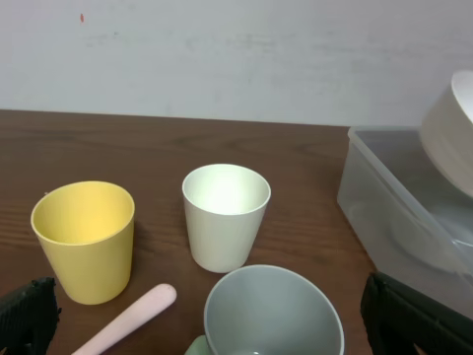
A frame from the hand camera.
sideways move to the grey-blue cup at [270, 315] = 4.7 centimeters right.
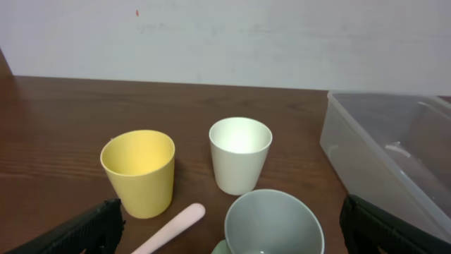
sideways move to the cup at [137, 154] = 11.1 centimeters left.
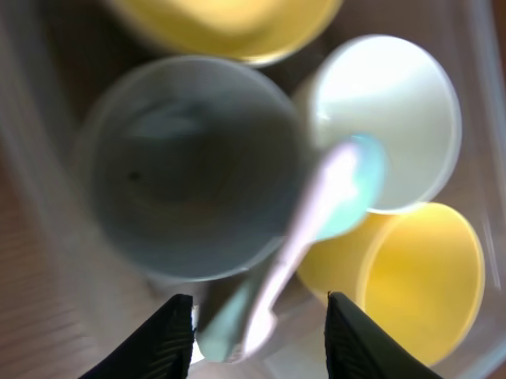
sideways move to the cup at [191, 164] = 3.3 centimeters left.
